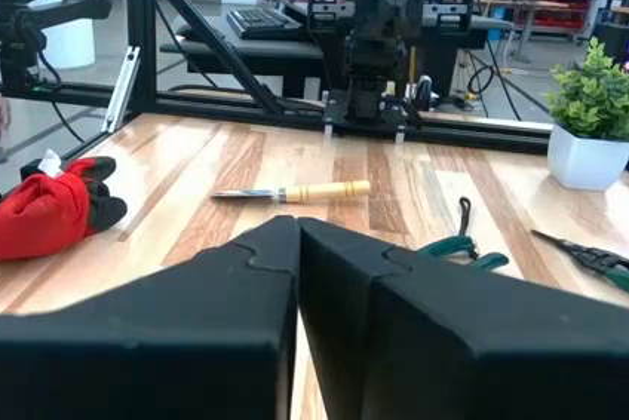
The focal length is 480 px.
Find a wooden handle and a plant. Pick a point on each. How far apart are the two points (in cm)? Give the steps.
Wooden handle: pixel (312, 192), depth ≈ 52.4 cm
Plant: pixel (598, 103), depth ≈ 54.8 cm
Gap across the image ≈ 34.6 cm
Depth gap = 54.8 − 52.4 = 2.4 cm
Total distance = √(gap across the image² + depth gap²) = √(34.6² + 2.4²) = 34.7 cm
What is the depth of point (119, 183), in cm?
55.1
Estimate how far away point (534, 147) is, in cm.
70.8
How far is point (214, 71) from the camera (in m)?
0.964
